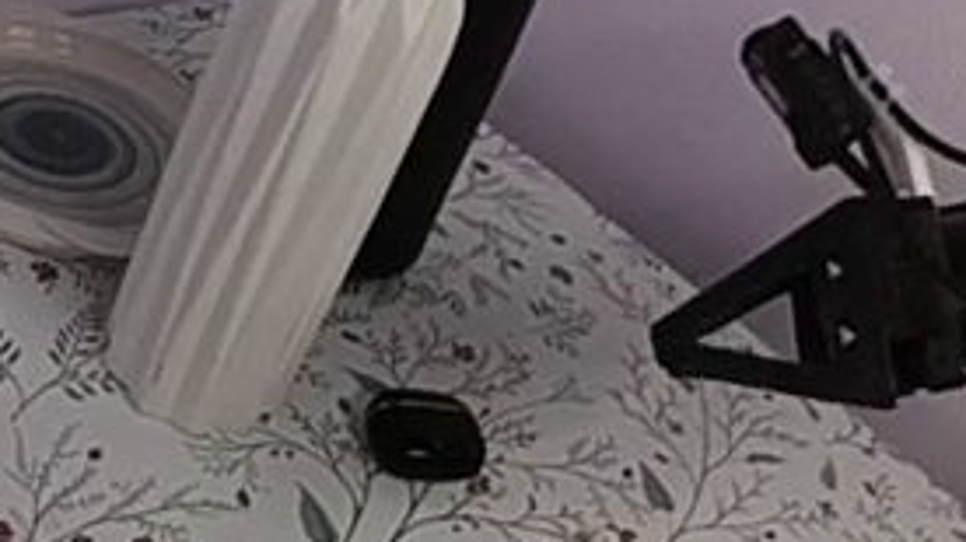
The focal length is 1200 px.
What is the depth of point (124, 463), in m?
0.452
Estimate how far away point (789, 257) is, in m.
0.361
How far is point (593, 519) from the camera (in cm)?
54.6
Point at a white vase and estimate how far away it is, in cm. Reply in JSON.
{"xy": [341, 26], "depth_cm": 37.9}
